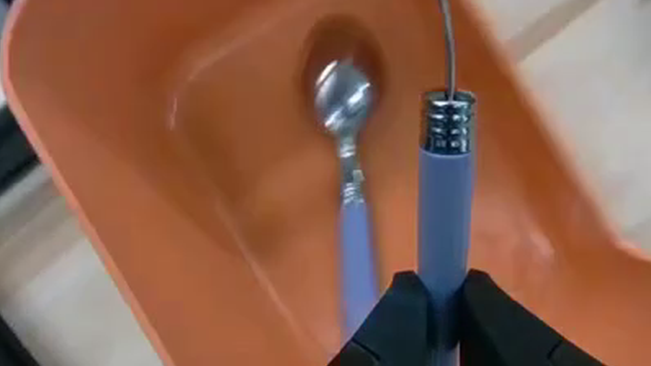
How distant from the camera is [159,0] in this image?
0.197 meters

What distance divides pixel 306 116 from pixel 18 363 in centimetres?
16.2

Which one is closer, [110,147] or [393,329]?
[393,329]

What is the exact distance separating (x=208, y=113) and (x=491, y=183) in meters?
0.126

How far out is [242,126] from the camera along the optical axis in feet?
0.780

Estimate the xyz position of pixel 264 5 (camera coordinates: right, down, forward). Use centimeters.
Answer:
(-2.5, -7.4, 23.1)

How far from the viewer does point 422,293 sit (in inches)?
3.53

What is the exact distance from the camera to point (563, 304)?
207 millimetres

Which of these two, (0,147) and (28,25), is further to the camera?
(0,147)

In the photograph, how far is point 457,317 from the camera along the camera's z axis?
8.8cm

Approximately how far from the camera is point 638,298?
162 millimetres

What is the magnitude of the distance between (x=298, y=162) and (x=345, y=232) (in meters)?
0.037

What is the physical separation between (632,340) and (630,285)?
0.062ft

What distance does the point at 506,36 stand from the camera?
9.01 inches

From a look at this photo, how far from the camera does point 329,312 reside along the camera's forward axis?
23.0 centimetres

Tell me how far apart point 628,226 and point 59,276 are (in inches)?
9.95

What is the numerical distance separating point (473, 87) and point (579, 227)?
7.2 cm

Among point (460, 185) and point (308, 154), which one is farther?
point (308, 154)

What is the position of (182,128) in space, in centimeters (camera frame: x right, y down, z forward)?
(-6.0, -2.3, 23.6)

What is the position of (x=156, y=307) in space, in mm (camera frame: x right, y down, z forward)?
(-50, 37, 164)

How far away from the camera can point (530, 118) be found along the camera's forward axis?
7.15 inches

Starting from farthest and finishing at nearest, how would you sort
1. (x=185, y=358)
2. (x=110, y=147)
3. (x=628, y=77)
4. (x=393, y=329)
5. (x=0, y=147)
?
(x=0, y=147), (x=628, y=77), (x=110, y=147), (x=185, y=358), (x=393, y=329)

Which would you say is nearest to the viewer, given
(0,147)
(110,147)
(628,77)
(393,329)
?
(393,329)
